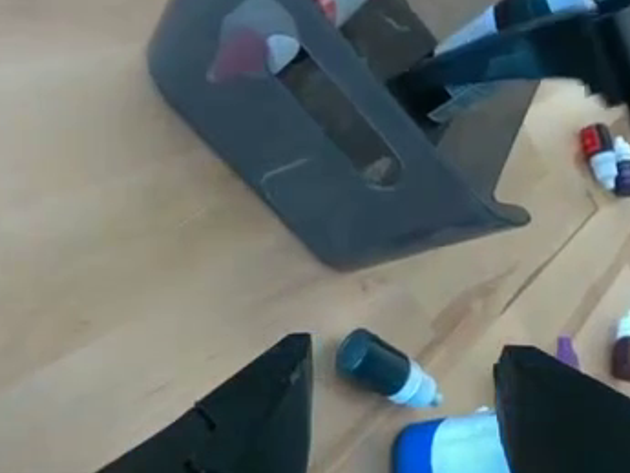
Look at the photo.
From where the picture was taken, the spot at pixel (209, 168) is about 0.226 m away.
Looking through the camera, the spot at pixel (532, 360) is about 0.091 m away.
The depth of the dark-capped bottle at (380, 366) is 0.220 m.
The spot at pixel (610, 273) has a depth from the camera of 0.412 m.
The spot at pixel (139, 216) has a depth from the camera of 0.202 m.
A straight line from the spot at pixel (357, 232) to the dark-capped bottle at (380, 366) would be 0.051 m long.
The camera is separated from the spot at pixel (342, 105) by 0.182 m.
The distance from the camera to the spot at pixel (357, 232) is 0.214 m.
